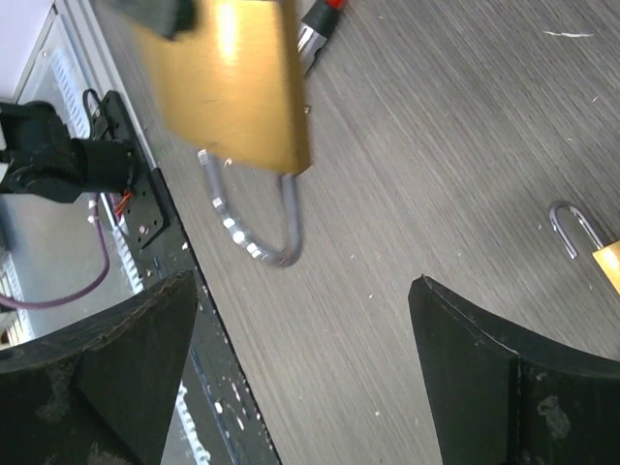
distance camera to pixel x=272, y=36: 105 mm
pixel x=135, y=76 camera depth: 507 mm
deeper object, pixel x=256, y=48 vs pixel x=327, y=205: pixel x=327, y=205
